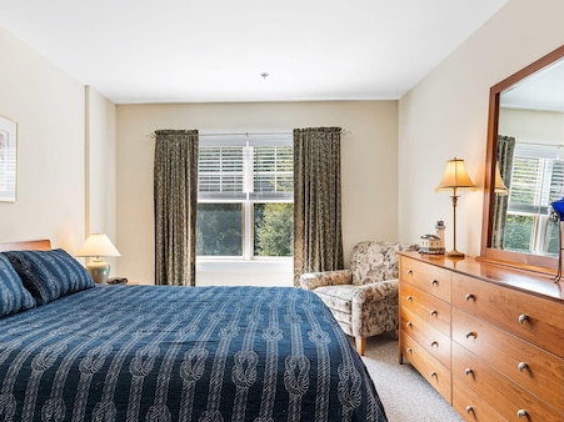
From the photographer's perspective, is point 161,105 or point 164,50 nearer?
point 164,50

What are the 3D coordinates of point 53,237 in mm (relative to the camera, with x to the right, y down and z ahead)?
(-2069, 243, 3308)

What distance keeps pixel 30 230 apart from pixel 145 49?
1768mm

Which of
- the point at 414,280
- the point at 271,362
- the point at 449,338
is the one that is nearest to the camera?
the point at 271,362

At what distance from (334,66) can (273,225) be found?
1914 millimetres

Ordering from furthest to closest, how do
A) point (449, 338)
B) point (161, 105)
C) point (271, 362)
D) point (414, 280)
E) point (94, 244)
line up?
point (161, 105), point (94, 244), point (414, 280), point (449, 338), point (271, 362)

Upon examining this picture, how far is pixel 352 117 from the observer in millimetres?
4694

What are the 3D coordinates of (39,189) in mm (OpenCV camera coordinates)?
(-2074, -186, 3138)

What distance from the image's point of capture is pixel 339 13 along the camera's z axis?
2742 mm

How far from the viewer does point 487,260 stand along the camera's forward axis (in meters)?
2.77

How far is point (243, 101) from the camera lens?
4.60 metres

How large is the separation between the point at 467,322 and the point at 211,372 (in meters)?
1.54

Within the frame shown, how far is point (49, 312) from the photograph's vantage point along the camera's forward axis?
2.01 m

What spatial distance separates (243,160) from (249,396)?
3632mm

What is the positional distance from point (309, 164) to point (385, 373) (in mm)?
2410

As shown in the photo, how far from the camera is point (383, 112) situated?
4735 mm

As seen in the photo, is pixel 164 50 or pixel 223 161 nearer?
pixel 164 50

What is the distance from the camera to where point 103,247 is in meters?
3.55

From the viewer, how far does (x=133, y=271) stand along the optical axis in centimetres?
458

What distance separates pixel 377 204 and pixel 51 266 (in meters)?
3.50

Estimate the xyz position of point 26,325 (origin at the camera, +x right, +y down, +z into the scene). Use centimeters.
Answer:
(-123, 55, 174)

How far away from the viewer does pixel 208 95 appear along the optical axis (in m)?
4.36

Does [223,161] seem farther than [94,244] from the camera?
Yes
